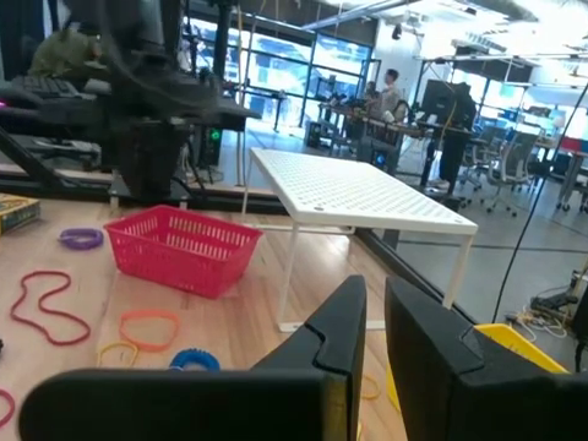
Looking at this photo, which direction (right or left) should the gripper shift to avoid the yellow basket at pixel x=508, y=335?

left

Answer down or up: on screen, which way is the red basket at pixel x=203, y=263 from the yellow basket at pixel x=508, y=335?

up

For the red basket at pixel x=203, y=263 to end up at the yellow basket at pixel x=508, y=335, does it shift right or left?

right

